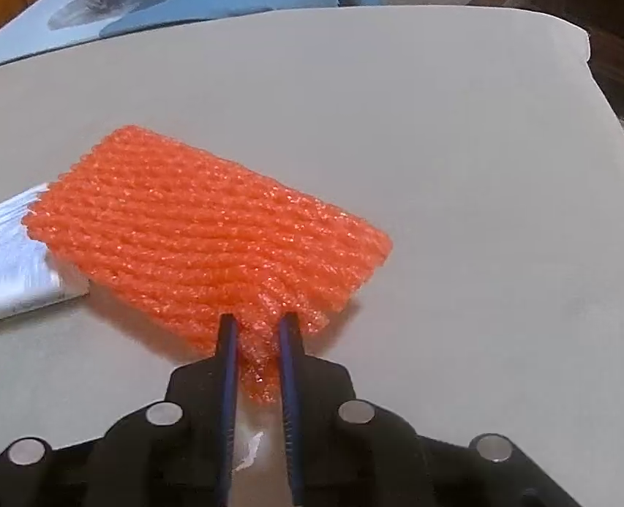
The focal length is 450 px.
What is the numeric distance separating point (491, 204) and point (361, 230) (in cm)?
9.8

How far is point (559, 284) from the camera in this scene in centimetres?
17.9

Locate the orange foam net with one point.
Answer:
(213, 241)

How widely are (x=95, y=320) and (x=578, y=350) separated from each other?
0.216 meters

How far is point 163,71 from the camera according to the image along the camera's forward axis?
34.5cm

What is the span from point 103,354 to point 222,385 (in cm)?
12.0

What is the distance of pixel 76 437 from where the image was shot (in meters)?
0.160

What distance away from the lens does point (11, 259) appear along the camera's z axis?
0.180m

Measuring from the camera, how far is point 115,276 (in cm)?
14.5

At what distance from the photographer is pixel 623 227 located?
0.191 metres

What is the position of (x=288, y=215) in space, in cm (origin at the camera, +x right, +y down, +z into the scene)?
(-0.8, -1.3, 15.1)

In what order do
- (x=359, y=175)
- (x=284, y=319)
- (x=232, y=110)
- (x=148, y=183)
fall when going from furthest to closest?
(x=232, y=110) > (x=359, y=175) > (x=148, y=183) > (x=284, y=319)

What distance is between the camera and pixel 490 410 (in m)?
0.152

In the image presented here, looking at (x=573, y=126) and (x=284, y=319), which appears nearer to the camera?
(x=284, y=319)

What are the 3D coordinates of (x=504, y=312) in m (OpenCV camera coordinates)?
(0.081, 0.026, 0.176)

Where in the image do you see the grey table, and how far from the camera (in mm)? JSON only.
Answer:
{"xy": [477, 167], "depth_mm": 228}

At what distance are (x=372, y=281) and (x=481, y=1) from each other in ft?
5.746

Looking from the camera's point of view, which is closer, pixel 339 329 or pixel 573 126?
pixel 339 329

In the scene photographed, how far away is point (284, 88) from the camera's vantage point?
0.978ft
